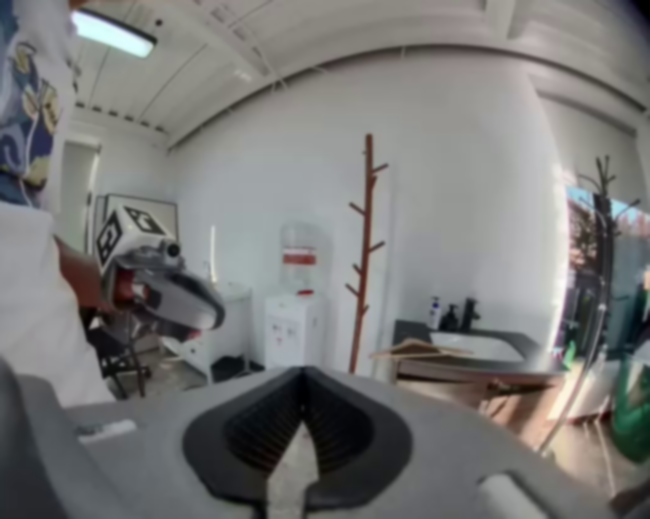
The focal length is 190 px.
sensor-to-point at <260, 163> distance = 150.0 centimetres
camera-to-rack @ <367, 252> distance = 87.1 centimetres
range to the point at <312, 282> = 115.9 centimetres
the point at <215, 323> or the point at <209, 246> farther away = the point at <209, 246>
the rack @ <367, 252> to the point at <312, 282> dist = 44.0 centimetres
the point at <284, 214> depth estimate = 139.6 centimetres
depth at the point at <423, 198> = 102.8 centimetres
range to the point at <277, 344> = 106.8 centimetres
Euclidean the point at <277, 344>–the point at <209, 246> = 137.8 centimetres
